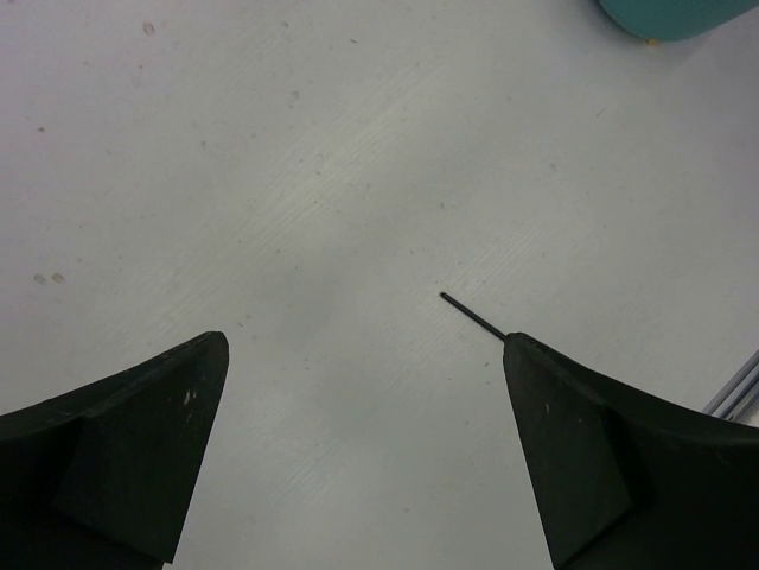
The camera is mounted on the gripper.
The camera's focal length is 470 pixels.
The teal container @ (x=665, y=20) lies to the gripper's right.
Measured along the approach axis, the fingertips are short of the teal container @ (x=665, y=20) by 29 centimeters.
